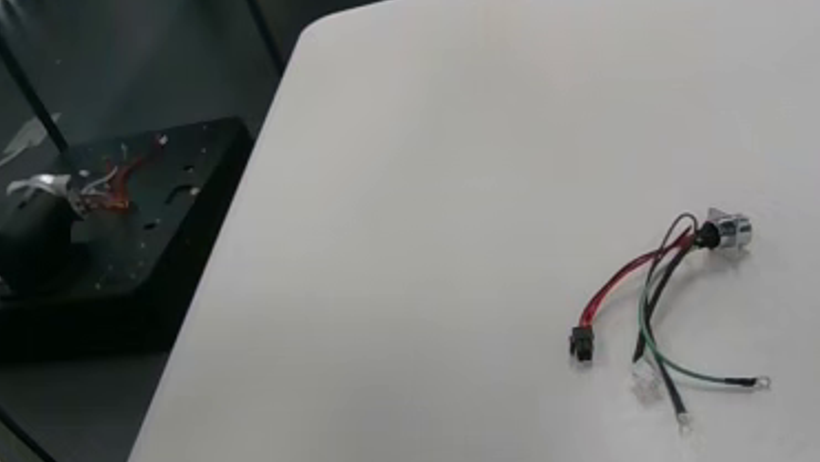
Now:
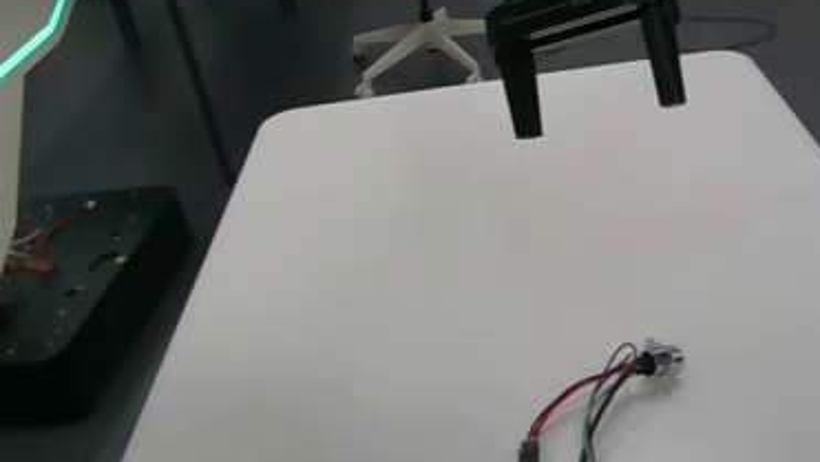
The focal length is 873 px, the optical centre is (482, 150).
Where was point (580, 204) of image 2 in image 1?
[634, 77]
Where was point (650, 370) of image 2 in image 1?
[714, 242]
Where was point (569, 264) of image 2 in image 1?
[622, 139]
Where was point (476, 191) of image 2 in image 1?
[522, 75]
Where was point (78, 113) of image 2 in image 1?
[149, 55]
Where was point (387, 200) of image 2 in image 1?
[429, 92]
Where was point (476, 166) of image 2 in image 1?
[522, 50]
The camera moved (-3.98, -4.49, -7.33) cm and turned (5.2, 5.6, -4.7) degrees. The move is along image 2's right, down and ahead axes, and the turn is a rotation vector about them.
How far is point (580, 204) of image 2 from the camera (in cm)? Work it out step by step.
Match in image 1: (634, 77)
Lens distortion: small
Without the rotation = (634, 77) rotated by (-5.2, -5.6, 4.7) degrees = (549, 166)
Disparity in y = 166 - 204 = -38 px
Pixels from centre = 166 - 150 = 16 px
Depth = (focal length · move down - pixels from centre · move ahead) / disparity = (873 · (-4.49) - 16 · (-7.33)) / (-38) = (-3919.77 - (-117.28)) / (-38) = -3802.49 / (-38) = 100.1 cm
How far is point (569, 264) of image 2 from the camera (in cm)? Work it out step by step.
Match in image 1: (622, 139)
Lens distortion: small
Without the rotation = (622, 139) rotated by (-5.2, -5.6, 4.7) degrees = (533, 226)
Disparity in y = 226 - 264 = -38 px
Pixels from centre = 226 - 150 = 76 px
Depth = (focal length · move down - pixels from centre · move ahead) / disparity = (873 · (-4.49) - 76 · (-7.33)) / (-38) = (-3919.77 - (-557.08)) / (-38) = -3362.69 / (-38) = 88.5 cm
